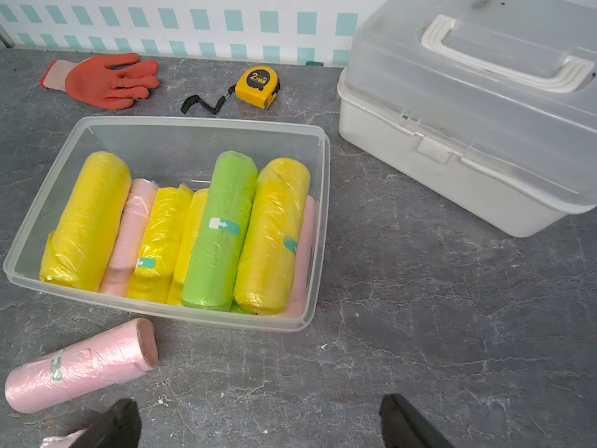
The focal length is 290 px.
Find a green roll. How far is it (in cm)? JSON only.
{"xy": [214, 259], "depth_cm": 25.7}
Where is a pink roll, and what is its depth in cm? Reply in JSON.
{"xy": [109, 359], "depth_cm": 28.3}
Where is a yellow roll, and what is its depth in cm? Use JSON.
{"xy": [80, 242], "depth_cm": 28.6}
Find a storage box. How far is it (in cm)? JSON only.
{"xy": [171, 149], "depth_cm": 37.6}
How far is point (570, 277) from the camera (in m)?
0.307
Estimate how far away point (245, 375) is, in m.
0.306
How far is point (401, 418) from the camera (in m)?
0.085
